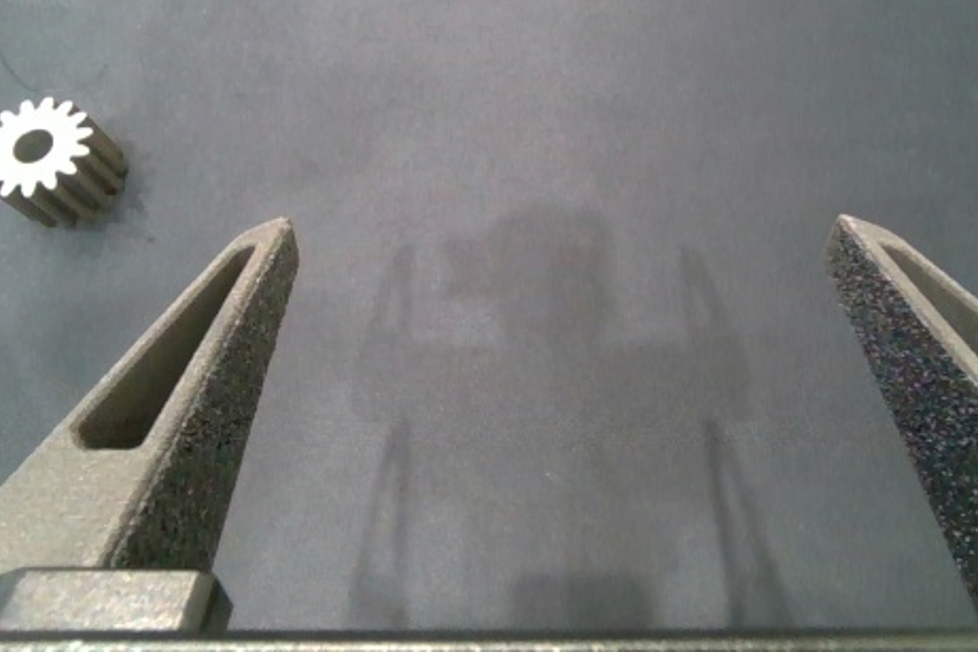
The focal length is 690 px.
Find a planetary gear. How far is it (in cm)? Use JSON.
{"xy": [54, 164], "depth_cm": 24.2}
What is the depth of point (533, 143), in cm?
26.8
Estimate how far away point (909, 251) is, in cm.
11.0
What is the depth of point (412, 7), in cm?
29.6
